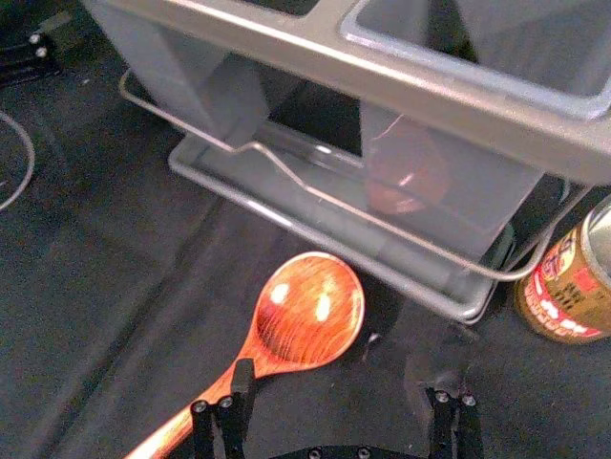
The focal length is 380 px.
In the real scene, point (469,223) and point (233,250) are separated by 6.4 inches, point to point.
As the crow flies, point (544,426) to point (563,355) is 1.6 inches.
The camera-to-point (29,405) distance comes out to 9.4 inches.
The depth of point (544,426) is 7.6 inches.
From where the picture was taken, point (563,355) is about 8.1 inches away.
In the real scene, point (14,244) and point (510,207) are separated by 13.4 inches, point to point.
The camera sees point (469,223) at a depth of 5.6 inches.
